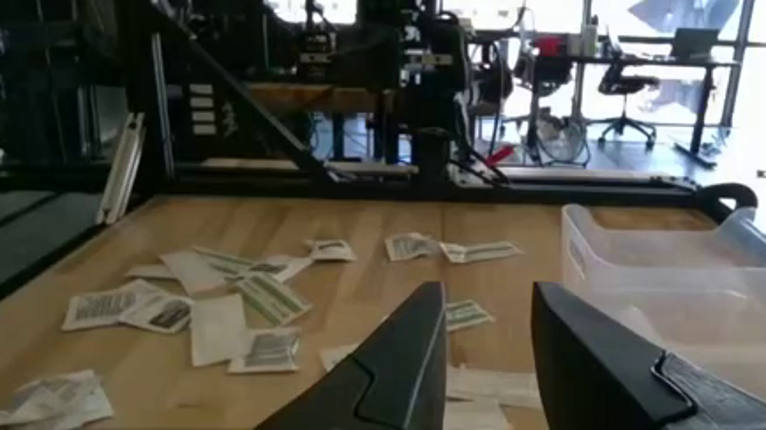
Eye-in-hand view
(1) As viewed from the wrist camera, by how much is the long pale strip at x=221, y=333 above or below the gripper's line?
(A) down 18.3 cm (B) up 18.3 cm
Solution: A
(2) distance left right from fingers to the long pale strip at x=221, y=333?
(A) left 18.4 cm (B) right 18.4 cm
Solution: A
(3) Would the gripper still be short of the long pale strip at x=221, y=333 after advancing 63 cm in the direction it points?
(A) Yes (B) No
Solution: B
